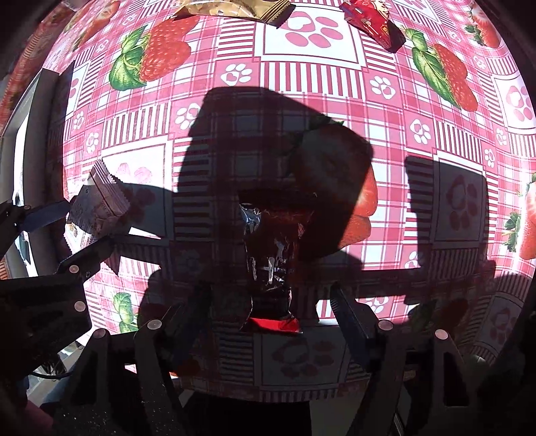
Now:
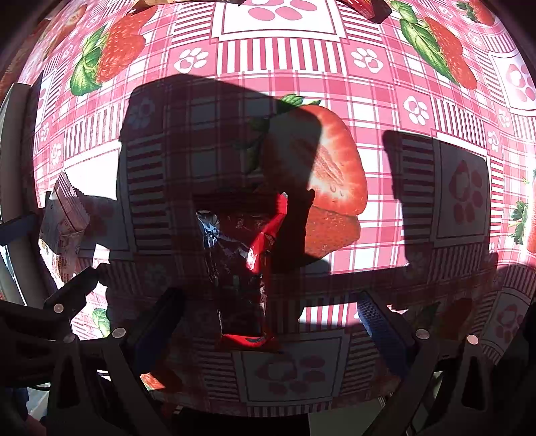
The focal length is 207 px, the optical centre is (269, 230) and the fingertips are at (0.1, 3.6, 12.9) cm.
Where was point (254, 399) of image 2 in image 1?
[267, 383]
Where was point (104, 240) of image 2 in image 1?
[140, 226]
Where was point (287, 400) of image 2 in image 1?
[297, 385]
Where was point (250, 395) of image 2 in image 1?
[264, 379]
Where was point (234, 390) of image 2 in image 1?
[249, 373]
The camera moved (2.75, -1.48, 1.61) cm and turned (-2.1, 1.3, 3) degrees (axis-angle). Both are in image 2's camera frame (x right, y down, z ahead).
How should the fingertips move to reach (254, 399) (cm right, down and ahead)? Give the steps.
In image 1: (267, 383)
Lens distortion: too large to triangulate
Depth ≈ 14.6 cm
Right of the camera ≈ -1.4 cm
Down from the camera ≈ 15.9 cm
Offset = (right, down, depth) - fingertips = (-1.4, 15.9, 14.6) - (0.1, 3.6, 12.9) = (-1.5, 12.3, 1.7) cm
Would the fingertips close on that exact spot? no
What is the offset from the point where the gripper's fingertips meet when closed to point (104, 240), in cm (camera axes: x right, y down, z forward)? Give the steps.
In image 1: (140, 226)
Lens distortion: too large to triangulate
Depth ≈ 11.0 cm
Right of the camera ≈ -11.6 cm
Down from the camera ≈ 0.7 cm
Offset = (right, down, depth) - fingertips = (-11.6, 0.7, 11.0) - (0.1, 3.6, 12.9) = (-11.7, -2.9, -1.9) cm
Would the fingertips close on that exact spot? no
